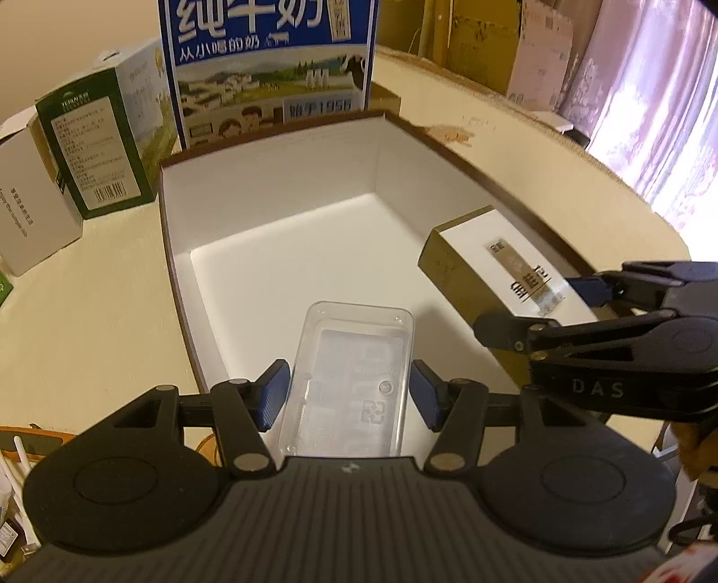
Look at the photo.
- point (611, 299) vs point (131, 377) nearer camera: Point (611, 299).
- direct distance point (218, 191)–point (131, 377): 7.7 inches.
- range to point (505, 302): 6.4 inches.
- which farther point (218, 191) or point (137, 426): Point (218, 191).
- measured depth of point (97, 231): 14.0 inches.
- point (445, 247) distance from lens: 7.2 inches.
